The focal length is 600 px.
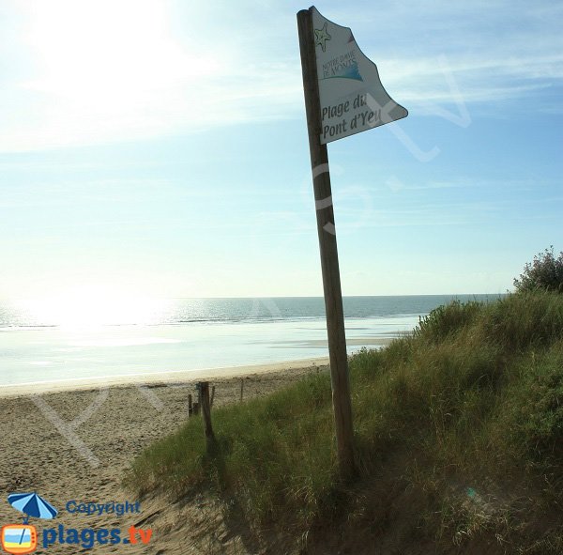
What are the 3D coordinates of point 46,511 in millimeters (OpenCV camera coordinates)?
(-2711, 2695, 6871)

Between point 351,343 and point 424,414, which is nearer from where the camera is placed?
point 424,414

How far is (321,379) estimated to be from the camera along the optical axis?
7.19 metres

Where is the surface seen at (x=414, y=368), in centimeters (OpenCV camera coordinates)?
(130, 89, 585)

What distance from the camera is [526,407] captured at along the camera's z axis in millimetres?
4523

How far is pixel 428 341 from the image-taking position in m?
7.31

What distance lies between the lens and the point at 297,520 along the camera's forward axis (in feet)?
15.2

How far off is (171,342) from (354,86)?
1631 inches

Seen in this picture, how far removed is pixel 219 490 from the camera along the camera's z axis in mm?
5652

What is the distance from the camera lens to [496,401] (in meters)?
4.92

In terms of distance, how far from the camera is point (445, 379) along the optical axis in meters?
5.46

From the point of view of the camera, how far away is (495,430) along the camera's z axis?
4.46 meters

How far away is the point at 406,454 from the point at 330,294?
1417 mm

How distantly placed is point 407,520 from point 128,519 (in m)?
3.35

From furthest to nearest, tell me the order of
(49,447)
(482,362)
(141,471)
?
1. (49,447)
2. (141,471)
3. (482,362)

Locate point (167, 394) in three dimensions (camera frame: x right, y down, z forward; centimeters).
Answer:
(-337, 347, 1762)

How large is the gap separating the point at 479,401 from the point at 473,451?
0.67m

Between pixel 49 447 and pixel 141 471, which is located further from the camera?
pixel 49 447

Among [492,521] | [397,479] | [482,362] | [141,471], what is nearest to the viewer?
[492,521]

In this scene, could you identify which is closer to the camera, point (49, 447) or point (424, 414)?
point (424, 414)

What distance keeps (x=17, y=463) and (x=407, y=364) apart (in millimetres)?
6783

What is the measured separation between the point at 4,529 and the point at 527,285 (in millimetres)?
9181

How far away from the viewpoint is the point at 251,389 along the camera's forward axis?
17.2 meters
